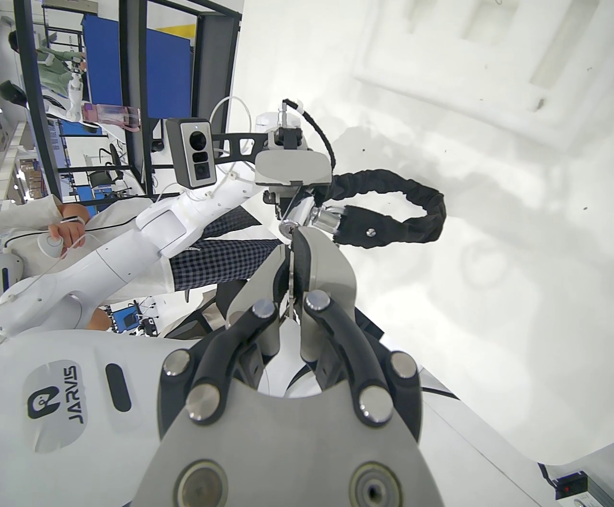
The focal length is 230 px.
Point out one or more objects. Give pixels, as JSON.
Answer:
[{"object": "keyhole", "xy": [288, 225]}]

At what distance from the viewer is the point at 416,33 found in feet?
0.937

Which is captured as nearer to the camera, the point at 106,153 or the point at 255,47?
the point at 255,47

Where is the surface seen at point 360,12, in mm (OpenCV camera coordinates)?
(106, -387, 354)

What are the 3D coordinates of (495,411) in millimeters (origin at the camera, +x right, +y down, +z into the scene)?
(325, 275, 337)

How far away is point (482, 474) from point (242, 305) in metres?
1.640

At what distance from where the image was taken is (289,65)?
486mm

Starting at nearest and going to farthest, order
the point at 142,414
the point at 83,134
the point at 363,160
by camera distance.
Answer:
the point at 142,414
the point at 363,160
the point at 83,134

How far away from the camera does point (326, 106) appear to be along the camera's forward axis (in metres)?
0.446

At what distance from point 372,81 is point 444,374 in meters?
0.507

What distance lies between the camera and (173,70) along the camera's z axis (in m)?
1.723

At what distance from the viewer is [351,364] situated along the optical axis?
0.067 meters

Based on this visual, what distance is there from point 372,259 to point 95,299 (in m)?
0.522

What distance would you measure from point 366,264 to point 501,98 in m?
0.323

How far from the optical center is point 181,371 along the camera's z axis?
0.221 ft

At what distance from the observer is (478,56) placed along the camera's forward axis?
0.811ft

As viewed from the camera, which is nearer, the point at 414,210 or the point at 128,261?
the point at 414,210

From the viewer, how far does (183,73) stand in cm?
177.2
